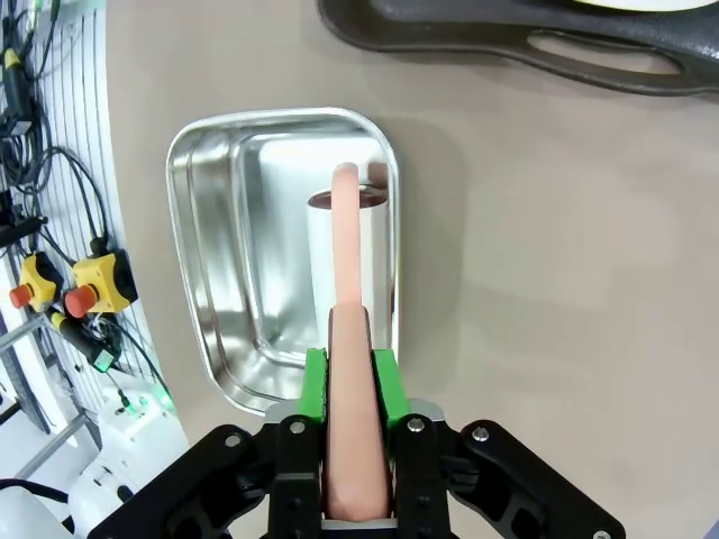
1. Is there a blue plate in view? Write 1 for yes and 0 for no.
0
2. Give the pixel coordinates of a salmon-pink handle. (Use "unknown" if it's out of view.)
column 349, row 338
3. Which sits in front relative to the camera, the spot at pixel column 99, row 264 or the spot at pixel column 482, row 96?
the spot at pixel column 482, row 96
